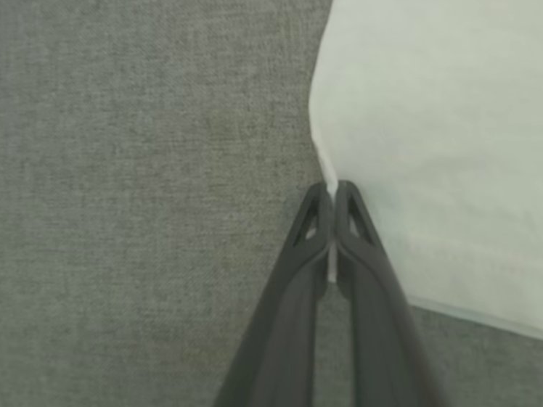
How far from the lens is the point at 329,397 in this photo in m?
0.106

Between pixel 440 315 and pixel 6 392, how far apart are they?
15.0cm

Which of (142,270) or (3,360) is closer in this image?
(142,270)

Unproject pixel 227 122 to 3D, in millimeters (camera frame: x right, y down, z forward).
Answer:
(-12, -23, 101)

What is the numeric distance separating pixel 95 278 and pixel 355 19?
108 mm

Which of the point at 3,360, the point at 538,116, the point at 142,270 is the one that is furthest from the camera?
the point at 3,360

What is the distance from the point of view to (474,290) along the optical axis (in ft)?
0.295

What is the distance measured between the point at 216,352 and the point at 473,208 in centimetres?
8.5

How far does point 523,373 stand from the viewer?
91 mm

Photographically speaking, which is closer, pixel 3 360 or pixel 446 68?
pixel 446 68

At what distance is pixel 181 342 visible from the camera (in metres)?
0.115

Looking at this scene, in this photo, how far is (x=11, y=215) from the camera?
12.5 centimetres

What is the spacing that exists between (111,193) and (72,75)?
0.039 m

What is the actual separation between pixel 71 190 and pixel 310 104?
0.258 ft

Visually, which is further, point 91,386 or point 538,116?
point 91,386

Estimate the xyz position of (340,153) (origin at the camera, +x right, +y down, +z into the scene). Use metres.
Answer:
(0.018, -0.013, 0.093)

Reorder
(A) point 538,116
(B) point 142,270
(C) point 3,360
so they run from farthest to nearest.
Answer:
(C) point 3,360
(B) point 142,270
(A) point 538,116

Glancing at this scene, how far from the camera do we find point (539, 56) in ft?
0.253

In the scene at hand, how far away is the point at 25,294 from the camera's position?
127mm

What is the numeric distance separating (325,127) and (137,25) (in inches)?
2.54

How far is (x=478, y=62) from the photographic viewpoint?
0.081 m

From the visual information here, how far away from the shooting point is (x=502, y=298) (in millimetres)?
88

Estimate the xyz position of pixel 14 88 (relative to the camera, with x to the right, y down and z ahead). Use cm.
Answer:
(-8.3, -3.8, 12.1)
